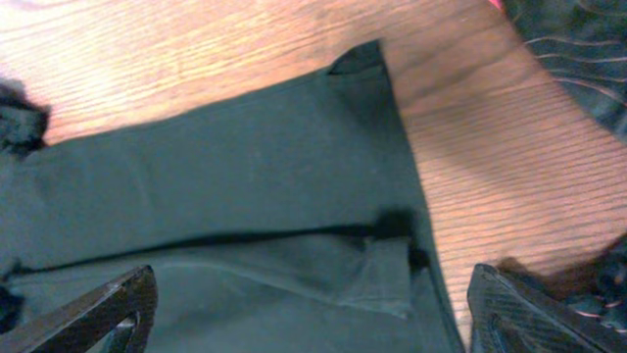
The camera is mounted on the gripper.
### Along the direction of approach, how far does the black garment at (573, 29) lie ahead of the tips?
Roughly 5.9 inches.

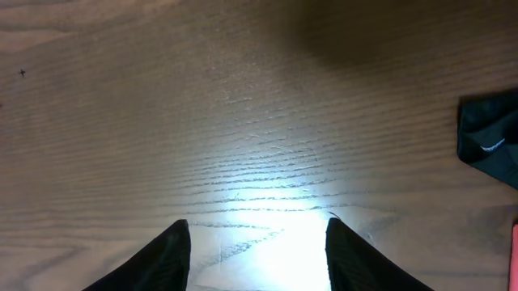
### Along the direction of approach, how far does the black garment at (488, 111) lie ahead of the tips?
Roughly 3.3 inches.

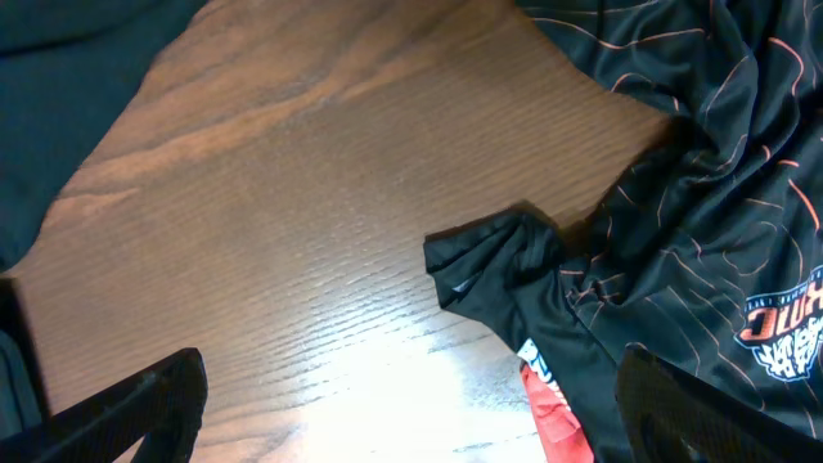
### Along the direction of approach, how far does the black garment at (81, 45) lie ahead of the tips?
Roughly 7.9 inches.

